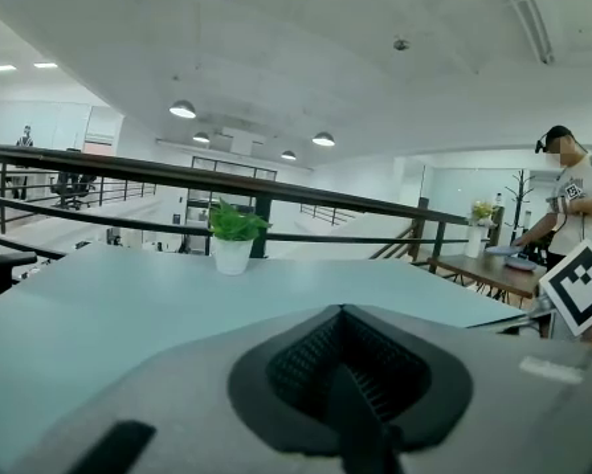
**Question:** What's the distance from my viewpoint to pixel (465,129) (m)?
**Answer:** Close to 2.189 m.

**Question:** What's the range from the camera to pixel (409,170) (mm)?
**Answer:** Around 4627 mm.

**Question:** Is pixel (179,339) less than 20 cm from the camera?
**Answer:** no

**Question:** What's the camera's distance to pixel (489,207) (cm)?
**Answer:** Approximately 96.5 cm.

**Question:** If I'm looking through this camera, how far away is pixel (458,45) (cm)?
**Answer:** Maybe 149.6 cm.

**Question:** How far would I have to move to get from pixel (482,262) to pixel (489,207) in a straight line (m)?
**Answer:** Approximately 0.396 m.

